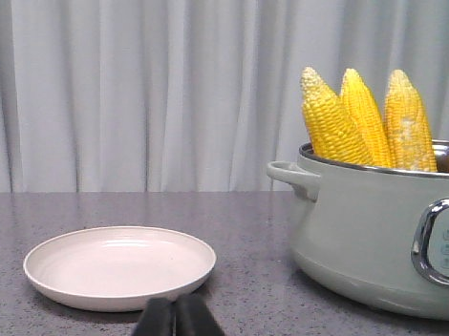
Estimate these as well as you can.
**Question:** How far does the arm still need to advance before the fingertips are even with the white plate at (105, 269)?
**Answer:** Approx. 34.4 centimeters.

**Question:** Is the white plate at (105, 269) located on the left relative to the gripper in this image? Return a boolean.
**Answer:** true

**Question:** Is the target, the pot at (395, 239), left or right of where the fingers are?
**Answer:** Right, I think.

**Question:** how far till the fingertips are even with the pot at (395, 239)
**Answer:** 24.6 centimeters ahead.

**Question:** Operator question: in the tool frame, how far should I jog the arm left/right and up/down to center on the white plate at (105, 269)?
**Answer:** It's 6.5 centimeters to the left and 17.3 centimeters down.

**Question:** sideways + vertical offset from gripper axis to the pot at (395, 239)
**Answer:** To center the pot at (395, 239) on the tool axis, the gripper moves 18.4 centimeters to the right and 9.2 centimeters down.

